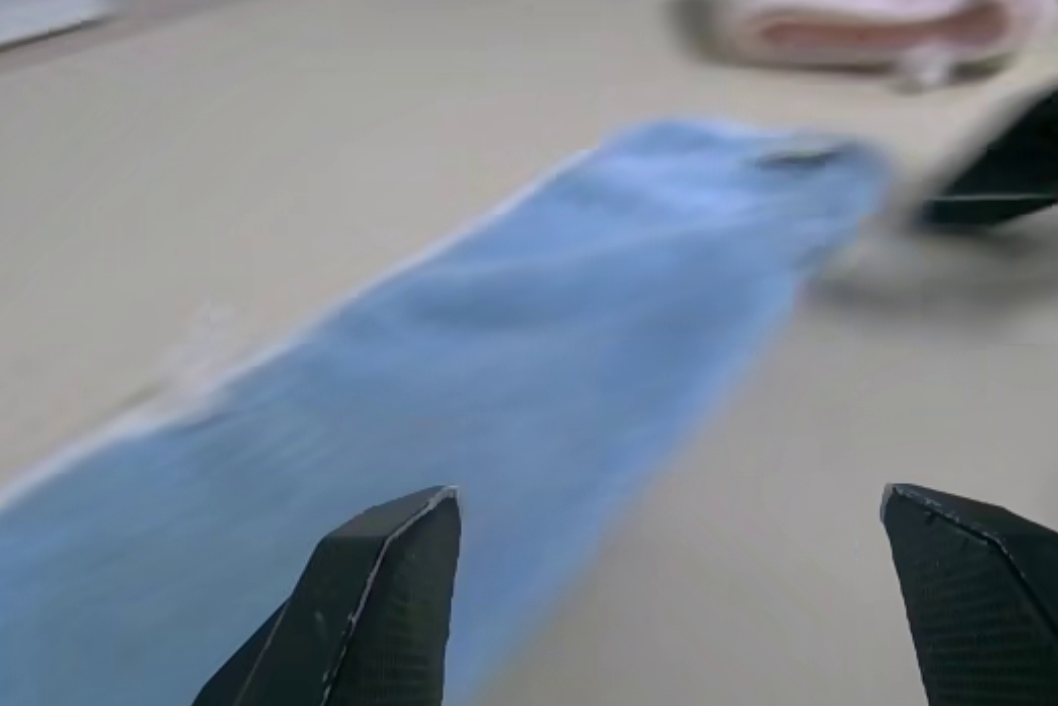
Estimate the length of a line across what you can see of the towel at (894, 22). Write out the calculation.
Real span: about 16.2 cm
Edge pixels: (721, 22), (1048, 22)
Span in pixels = 1048 - 721 = 327 px
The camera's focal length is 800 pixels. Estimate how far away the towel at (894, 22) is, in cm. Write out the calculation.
Depth = focal length * real span / span in pixels = 800 * 16.2 / 327 = 39.6 cm
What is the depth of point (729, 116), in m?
0.35
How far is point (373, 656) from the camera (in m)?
0.07
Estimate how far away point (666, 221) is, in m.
0.28
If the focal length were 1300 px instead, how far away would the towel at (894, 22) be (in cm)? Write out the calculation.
Depth = focal length * real span / span in pixels = 1300 * 16.2 / 327 = 64.4 cm
